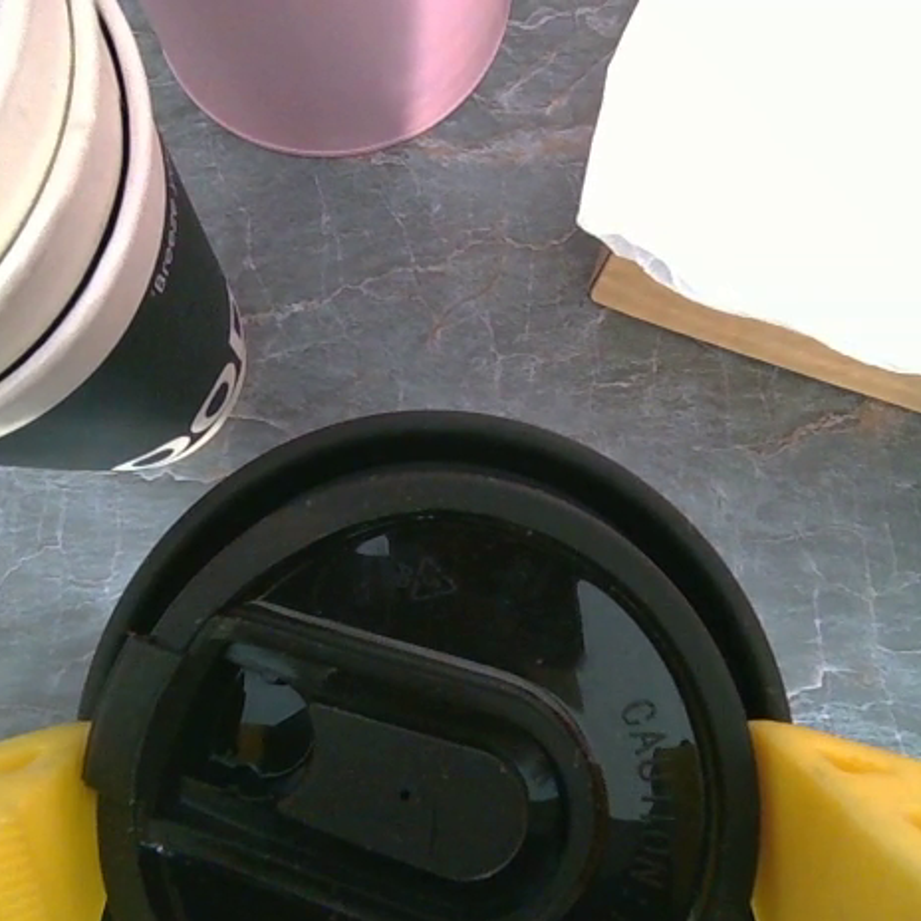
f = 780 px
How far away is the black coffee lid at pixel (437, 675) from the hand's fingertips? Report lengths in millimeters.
Close to 17 millimeters.

